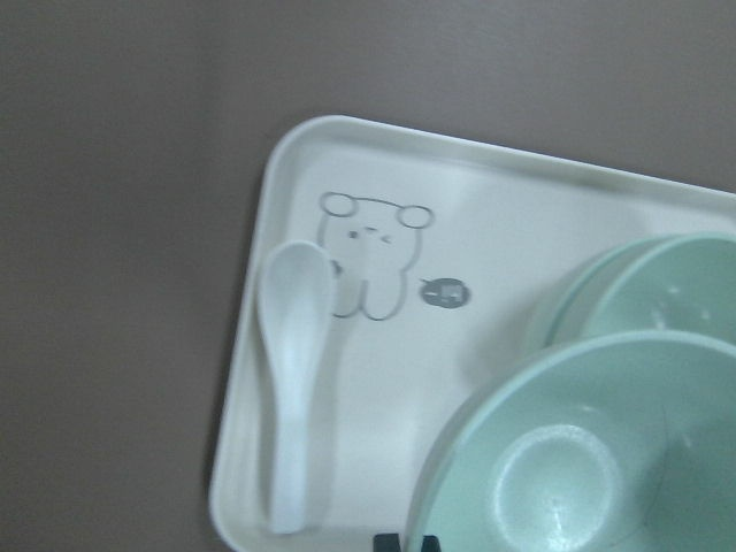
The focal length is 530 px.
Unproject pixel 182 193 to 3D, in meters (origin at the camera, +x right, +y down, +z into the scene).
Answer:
(-0.089, -0.041, 0.255)

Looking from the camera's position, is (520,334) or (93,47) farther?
(520,334)

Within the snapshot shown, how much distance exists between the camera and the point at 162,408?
0.258 metres

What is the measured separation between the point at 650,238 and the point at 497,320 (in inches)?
3.60

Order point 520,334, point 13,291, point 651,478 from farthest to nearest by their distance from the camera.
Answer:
point 520,334 → point 13,291 → point 651,478

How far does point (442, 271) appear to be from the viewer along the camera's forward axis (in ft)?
0.921

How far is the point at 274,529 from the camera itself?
0.266 metres

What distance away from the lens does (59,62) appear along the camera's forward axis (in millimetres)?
242

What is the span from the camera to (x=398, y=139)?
0.271m

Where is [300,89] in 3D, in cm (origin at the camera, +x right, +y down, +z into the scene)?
(-3.3, -9.4, 26.4)

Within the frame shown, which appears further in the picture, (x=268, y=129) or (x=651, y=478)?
(x=268, y=129)

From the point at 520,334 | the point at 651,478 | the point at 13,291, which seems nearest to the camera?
the point at 651,478

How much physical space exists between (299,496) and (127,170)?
0.179m

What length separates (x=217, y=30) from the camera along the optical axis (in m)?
0.255

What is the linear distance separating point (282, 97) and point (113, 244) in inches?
4.21

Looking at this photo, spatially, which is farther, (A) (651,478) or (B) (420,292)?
(B) (420,292)

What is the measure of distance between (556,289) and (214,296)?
181mm

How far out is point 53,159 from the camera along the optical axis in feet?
0.798

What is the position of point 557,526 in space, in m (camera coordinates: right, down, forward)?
(0.067, 0.088, 0.189)

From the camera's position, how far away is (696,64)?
30.9 centimetres

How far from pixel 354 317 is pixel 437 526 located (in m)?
0.120

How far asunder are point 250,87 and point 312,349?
13.1cm

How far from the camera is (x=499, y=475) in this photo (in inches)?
7.35
